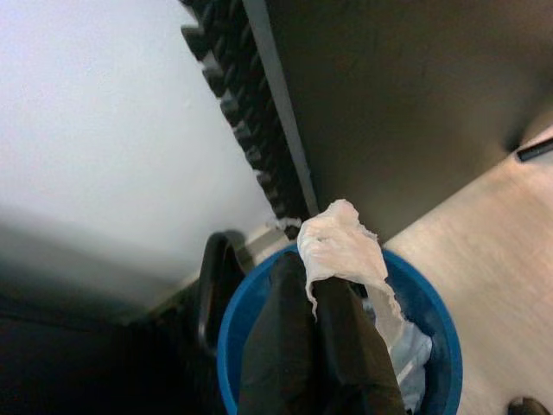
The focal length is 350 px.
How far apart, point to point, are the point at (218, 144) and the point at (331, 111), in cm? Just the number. 20.5
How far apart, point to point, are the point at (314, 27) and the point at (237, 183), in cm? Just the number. 35.7
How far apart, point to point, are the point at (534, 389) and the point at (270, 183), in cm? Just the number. 55.9
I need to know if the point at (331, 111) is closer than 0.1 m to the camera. no
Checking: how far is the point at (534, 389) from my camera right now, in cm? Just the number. 58.8
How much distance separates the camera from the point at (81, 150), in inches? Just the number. 15.1
